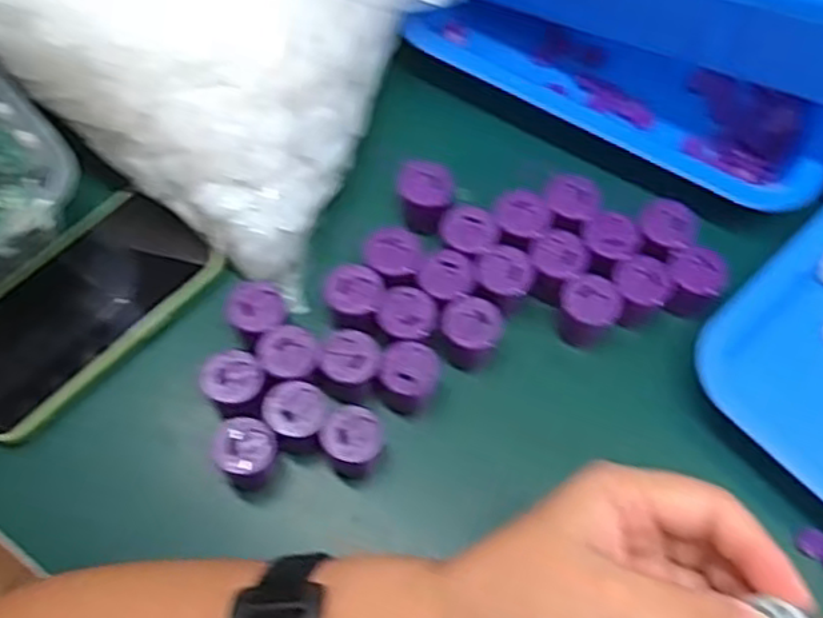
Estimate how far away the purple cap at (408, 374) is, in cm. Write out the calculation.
Edges: (408, 341), (408, 416)
True size ≈ 3.8 cm
Size in the image = 416 - 341 = 75 px
Focal length ≈ 800 px
Distance from the camera = focal length · true size / size in the image = 800 · 3.8 / 75 = 40.5 cm
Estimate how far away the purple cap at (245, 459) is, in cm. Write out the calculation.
Edges: (245, 417), (245, 491)
True size ≈ 3.6 cm
Size in the image = 491 - 417 = 74 px
Distance from the camera = focal length · true size / size in the image = 800 · 3.6 / 74 = 38.9 cm
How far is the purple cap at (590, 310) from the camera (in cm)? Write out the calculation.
Edges: (586, 273), (586, 346)
True size ≈ 3.8 cm
Size in the image = 346 - 273 = 73 px
Distance from the camera = focal length · true size / size in the image = 800 · 3.8 / 73 = 41.6 cm
